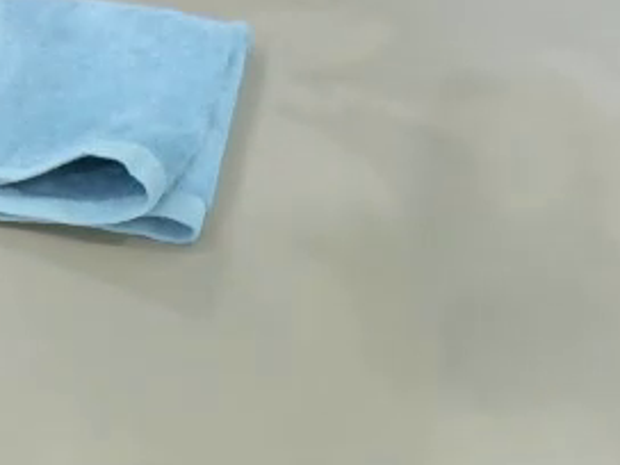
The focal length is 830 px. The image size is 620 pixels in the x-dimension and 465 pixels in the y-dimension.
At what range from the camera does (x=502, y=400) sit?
1.272 feet

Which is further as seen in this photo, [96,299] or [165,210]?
[165,210]

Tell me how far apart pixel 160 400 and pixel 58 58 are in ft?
0.811

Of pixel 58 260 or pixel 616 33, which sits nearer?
pixel 58 260

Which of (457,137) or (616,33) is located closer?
(457,137)

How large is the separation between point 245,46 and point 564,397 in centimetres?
28.5

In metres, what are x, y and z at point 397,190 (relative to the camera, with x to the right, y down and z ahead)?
(0.049, -0.024, 0.463)

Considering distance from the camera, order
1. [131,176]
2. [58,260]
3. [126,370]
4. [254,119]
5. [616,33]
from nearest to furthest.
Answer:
[126,370], [58,260], [131,176], [254,119], [616,33]

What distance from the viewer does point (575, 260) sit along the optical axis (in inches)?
17.69

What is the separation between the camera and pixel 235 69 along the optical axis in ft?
1.651

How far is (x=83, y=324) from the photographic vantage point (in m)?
0.382

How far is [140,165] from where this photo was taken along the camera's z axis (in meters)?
0.424

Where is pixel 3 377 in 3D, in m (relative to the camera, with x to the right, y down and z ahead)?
(-0.140, 0.066, 0.358)

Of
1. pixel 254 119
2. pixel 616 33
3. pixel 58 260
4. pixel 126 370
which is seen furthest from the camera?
pixel 616 33

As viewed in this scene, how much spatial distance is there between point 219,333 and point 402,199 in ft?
0.441

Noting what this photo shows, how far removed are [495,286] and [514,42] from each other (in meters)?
0.219

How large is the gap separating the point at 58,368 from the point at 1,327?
38 mm

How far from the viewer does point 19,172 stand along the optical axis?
0.423 meters

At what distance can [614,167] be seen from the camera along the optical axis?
1.650 feet

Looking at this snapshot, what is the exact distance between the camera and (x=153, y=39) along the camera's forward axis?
516mm

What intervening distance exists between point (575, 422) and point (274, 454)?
5.90 inches

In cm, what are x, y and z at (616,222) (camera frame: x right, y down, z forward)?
(18.4, -0.9, 47.4)

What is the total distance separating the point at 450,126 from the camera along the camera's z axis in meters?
0.502
